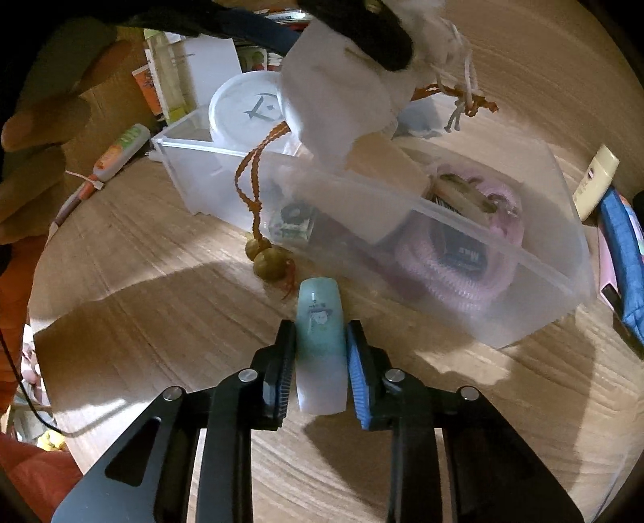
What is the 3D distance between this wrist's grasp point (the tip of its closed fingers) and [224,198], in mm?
102

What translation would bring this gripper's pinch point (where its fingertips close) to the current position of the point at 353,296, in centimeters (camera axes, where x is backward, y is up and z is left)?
(-1.0, 2.0, -1.9)

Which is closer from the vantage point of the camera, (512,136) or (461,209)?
(461,209)

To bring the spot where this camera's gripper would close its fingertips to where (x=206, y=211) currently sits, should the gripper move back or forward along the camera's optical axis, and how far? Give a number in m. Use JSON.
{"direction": "forward", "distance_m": 0.050}

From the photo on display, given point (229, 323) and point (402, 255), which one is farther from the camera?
point (229, 323)

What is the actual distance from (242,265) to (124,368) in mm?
110

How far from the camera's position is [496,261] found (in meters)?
0.070

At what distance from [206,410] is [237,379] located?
15mm

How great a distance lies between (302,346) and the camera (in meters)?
0.108

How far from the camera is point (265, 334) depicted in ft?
0.424

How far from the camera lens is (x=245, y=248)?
0.490 ft

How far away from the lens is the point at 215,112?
10.6 centimetres

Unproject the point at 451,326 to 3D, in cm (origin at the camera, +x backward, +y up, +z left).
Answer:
(-12.4, -3.4, -7.6)

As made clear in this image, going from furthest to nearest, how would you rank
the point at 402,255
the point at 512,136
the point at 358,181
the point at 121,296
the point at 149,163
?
1. the point at 149,163
2. the point at 512,136
3. the point at 121,296
4. the point at 402,255
5. the point at 358,181

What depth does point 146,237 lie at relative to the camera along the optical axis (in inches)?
7.05

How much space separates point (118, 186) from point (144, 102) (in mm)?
166

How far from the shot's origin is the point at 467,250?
0.076 m

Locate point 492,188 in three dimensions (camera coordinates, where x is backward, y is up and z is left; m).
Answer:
(-0.141, 0.057, -0.126)

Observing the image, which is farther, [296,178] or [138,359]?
[138,359]

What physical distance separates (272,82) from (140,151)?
0.301 m

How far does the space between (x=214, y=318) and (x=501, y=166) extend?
335mm

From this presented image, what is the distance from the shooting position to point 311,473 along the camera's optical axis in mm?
87

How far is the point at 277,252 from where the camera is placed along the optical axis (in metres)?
0.141

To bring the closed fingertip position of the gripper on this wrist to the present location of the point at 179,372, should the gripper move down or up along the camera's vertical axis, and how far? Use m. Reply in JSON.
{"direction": "down", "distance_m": 0.024}

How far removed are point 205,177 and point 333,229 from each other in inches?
3.45

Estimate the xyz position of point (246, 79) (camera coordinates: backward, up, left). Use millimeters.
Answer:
(-109, 108, 41)

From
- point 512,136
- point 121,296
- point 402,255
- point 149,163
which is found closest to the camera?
point 402,255
